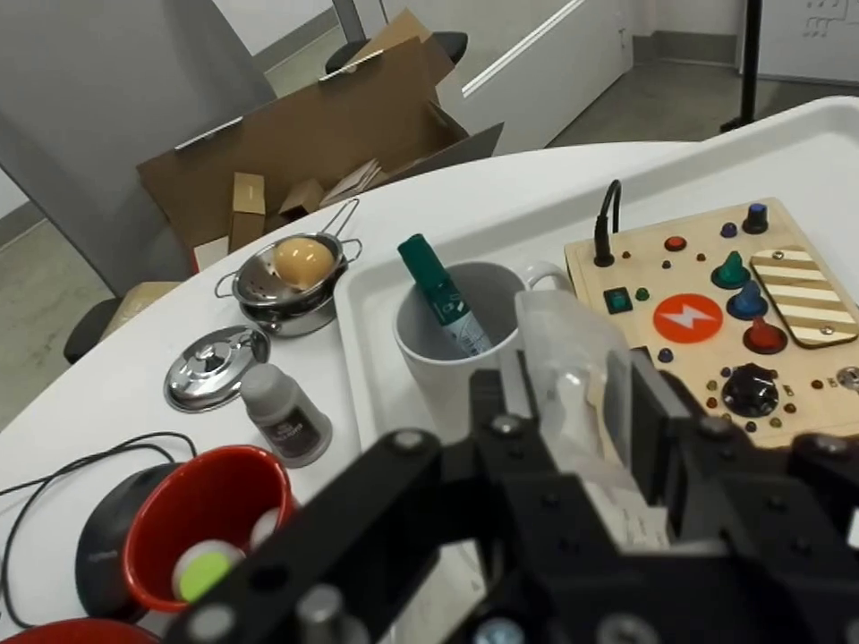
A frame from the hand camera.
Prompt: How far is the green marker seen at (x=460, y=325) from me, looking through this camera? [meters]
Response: I'd say 0.386 meters.

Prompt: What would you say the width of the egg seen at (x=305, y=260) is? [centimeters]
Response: My estimate is 4.7 centimeters.

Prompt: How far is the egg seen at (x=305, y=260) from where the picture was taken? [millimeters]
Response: I'd estimate 560 millimeters.

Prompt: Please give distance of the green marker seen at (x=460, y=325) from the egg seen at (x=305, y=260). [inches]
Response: 8.8 inches or so.

